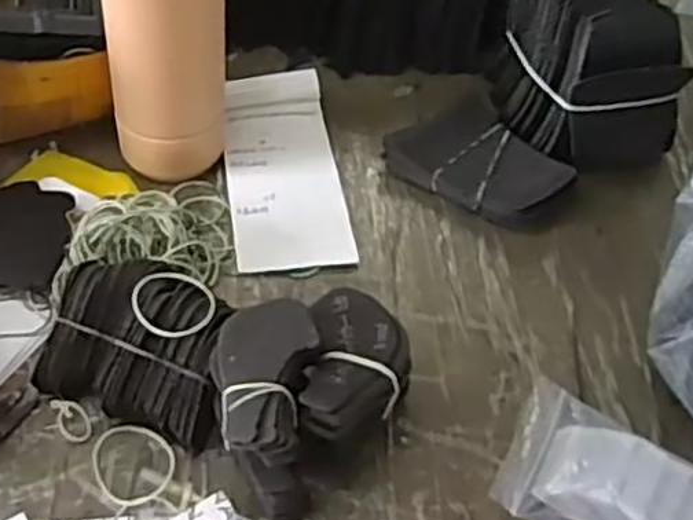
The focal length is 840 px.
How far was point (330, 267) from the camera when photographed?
2.043 ft

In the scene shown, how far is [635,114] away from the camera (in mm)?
714

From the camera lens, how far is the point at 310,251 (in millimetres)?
629

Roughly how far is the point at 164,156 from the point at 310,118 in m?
0.146

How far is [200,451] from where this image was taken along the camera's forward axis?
500 mm

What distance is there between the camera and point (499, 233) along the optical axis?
67.0 centimetres

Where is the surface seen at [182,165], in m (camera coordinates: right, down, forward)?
(-0.132, -0.075, 0.658)

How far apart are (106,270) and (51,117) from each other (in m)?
0.230

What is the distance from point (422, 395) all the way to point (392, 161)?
215mm

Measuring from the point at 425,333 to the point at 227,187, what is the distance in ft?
0.643

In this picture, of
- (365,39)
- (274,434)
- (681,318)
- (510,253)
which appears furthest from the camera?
(365,39)

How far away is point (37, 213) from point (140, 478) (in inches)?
8.69

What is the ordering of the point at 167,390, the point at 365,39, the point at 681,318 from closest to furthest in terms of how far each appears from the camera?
the point at 167,390
the point at 681,318
the point at 365,39

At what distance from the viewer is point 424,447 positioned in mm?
532

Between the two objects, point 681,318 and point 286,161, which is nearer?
point 681,318

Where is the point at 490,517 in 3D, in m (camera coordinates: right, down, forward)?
(0.077, 0.143, 0.503)

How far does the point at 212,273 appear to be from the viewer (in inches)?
23.79

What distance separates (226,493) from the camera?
49.1 cm

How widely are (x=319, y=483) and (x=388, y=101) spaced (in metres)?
0.385

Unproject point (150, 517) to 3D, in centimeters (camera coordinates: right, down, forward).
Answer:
(-11.1, 14.5, 47.3)

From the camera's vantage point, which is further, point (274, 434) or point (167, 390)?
point (167, 390)

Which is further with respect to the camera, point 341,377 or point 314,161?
point 314,161

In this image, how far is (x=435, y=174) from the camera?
0.684 metres
